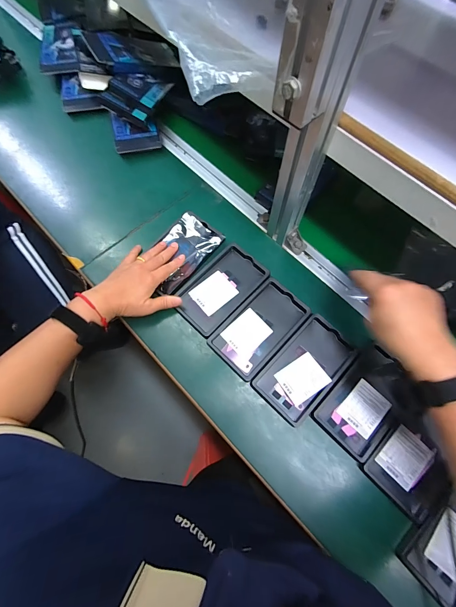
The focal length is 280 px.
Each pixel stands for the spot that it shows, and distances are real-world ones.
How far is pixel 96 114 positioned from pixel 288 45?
545 mm

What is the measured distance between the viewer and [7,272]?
71.9cm

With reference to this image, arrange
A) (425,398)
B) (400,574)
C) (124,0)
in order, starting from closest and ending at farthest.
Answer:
1. (425,398)
2. (400,574)
3. (124,0)

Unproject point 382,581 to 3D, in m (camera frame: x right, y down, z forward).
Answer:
(0.199, 0.358, 0.360)

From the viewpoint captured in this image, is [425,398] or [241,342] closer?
[425,398]

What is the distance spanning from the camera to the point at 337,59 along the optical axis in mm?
238

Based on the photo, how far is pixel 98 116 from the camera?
60.7cm

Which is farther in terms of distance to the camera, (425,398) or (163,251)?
(163,251)

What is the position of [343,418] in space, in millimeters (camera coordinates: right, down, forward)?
(173, 173, 418)

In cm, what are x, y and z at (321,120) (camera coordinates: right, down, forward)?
(9.9, -19.4, 29.5)

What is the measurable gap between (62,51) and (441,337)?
3.023 ft

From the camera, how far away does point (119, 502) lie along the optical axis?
0.24m

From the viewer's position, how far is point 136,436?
39.47 inches

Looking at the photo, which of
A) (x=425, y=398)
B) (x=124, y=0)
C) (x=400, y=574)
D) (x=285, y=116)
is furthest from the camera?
(x=124, y=0)

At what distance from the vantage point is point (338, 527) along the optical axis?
378 mm

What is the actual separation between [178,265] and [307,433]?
13.20 inches

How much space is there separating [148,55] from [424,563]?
0.98 metres

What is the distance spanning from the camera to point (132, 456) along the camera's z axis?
98.0 centimetres

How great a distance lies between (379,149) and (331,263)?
21.9 cm

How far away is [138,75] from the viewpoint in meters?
0.57

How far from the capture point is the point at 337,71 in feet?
0.82

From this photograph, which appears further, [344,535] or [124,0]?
[124,0]

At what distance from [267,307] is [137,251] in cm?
24.7
